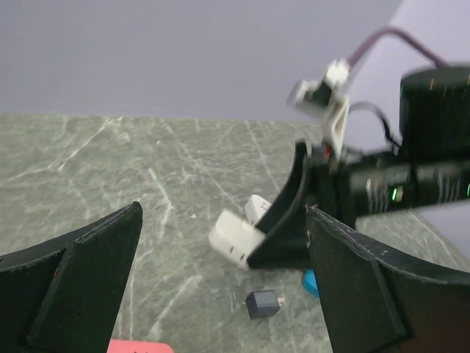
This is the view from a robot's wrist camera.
Is the white plug @ (233, 238) narrow enough to be grasped by fingers that can open only to 6 centimetres?
A) Yes
B) No
A)
The white plug @ (233, 238) needs to end up where the small grey plug @ (261, 303) is; how far left/right, up/down and forward/back should it go by the camera's axes?
A) 3.6 centimetres to the left, 10.3 centimetres up and 9.2 centimetres forward
B) 3.6 centimetres to the left, 10.3 centimetres down and 9.2 centimetres forward
C) 3.6 centimetres to the right, 10.3 centimetres down and 9.2 centimetres forward
D) 3.6 centimetres to the right, 10.3 centimetres up and 9.2 centimetres forward
C)
